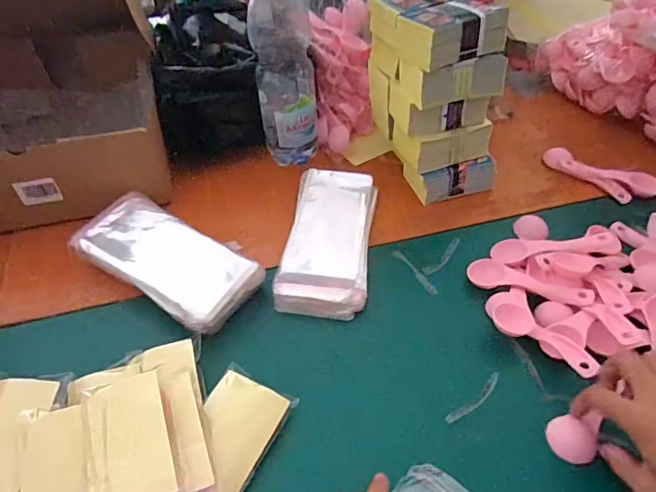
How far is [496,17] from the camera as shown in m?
0.474

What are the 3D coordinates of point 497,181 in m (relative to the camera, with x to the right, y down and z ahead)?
(0.210, -0.080, 0.611)

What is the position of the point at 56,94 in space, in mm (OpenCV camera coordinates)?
(-374, -209, 681)

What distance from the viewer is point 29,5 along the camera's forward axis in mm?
628

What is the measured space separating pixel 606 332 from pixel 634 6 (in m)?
0.422

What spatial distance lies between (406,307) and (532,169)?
0.911 feet

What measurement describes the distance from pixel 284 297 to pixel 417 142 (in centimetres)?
22.0

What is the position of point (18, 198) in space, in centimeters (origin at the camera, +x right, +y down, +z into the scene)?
(-32.7, -5.1, 52.3)

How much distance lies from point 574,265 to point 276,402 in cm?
30.8

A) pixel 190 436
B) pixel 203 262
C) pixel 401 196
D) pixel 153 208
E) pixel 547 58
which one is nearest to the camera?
pixel 190 436

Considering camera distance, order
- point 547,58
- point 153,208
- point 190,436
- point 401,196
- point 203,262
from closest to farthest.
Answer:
point 190,436 → point 203,262 → point 153,208 → point 401,196 → point 547,58

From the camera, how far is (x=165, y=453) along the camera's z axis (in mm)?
346

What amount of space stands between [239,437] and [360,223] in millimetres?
258

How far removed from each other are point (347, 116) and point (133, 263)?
325 mm

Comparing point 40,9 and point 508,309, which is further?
point 40,9

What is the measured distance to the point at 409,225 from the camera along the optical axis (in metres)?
0.556

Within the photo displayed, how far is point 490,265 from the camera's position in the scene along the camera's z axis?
49.6 cm

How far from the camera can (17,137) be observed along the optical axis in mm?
667

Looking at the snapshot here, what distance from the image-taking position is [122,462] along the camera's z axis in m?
0.348

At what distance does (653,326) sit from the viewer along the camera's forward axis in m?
0.429

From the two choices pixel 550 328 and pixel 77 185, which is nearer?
pixel 550 328

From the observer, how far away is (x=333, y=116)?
0.636 meters

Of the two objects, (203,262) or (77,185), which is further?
(77,185)
